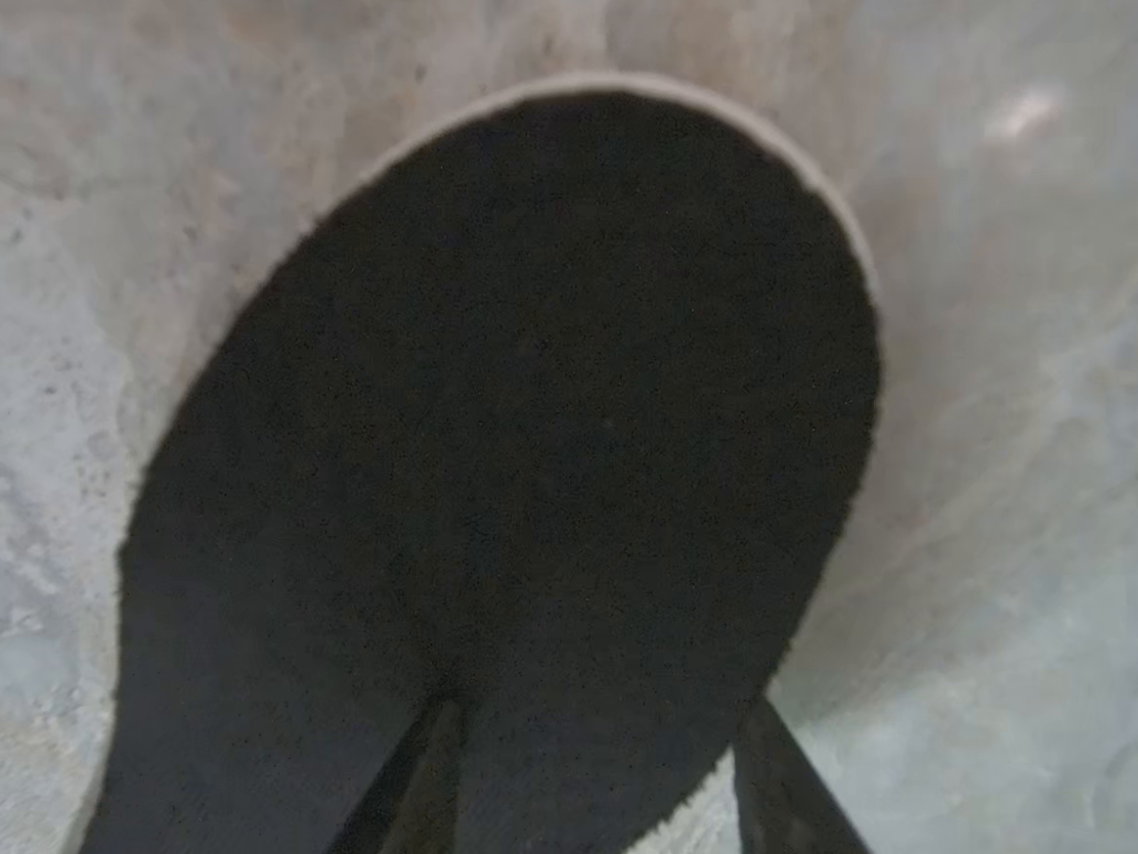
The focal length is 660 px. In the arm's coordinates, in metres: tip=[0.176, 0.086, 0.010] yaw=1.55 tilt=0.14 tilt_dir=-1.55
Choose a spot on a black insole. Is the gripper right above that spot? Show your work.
Black insole: pixel (503, 473)
Going straight down, the gripper lands at: (599, 728)
Offset right in the picture ≈ -0.011 m
Offset up in the picture ≈ 0.043 m
Picture right, in the arm's axes = (cos(yaw), sin(yaw)) = (cos(1.55), sin(1.55)) = (0.021, 1.000)
Picture up, in the arm's axes = (-sin(yaw), cos(yaw)) = (-1.000, 0.021)
Move = offset right × picture right + offset up × picture up = -0.011 × (0.021, 1.000) + 0.043 × (-1.000, 0.021) = (-0.043, -0.010) m
Target = tip + move = (0.176, 0.086) + (-0.043, -0.010) = (0.133, 0.076) m
Length of the move = √((-0.043)² + (-0.010)²) = 0.044 m
Lined up (within 0.02 m)? 0.044 ≥ 0.02, so no
